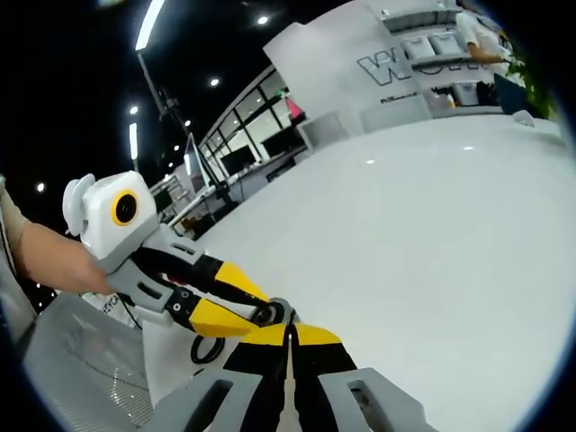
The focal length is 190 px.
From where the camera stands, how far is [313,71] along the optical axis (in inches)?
69.44

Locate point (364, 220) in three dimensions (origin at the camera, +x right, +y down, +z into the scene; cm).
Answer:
(9.3, -0.9, 22.5)

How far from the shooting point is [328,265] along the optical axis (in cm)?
18.9

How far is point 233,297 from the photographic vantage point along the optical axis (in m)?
0.15

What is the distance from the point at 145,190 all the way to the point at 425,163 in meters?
0.42

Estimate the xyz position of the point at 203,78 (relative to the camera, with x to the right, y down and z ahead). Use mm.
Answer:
(-1421, -2457, 2156)

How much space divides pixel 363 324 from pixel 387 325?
18 mm

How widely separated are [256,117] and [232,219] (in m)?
3.44

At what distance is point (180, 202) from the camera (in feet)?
12.31

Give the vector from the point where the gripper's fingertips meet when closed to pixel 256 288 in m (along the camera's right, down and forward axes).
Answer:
(-0.032, -0.013, 0.023)

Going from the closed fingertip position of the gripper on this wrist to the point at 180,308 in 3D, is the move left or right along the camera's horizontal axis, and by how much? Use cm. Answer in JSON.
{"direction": "left", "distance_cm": 8.2}

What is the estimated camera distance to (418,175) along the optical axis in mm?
254

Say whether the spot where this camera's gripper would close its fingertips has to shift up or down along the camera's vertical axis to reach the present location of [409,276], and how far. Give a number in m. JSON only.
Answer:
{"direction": "up", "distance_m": 0.024}

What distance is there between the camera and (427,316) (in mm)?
89

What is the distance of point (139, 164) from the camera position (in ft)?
9.49

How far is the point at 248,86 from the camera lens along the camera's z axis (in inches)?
106.95

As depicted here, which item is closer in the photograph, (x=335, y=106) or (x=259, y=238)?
(x=259, y=238)

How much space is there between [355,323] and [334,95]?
2508 millimetres

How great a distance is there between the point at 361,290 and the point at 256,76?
363.6cm

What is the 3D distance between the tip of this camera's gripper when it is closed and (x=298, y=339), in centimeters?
4.3

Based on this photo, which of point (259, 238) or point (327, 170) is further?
point (327, 170)

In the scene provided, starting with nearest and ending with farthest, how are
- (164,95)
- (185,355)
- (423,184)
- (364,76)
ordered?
1. (185,355)
2. (423,184)
3. (164,95)
4. (364,76)

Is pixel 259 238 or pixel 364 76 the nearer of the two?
pixel 259 238

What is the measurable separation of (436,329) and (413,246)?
8.6 centimetres

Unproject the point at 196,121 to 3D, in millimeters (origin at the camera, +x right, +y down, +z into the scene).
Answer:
(-2003, -2293, 3239)

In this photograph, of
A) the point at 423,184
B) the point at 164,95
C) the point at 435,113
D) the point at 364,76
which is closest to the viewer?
the point at 423,184

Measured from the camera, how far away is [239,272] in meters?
0.15
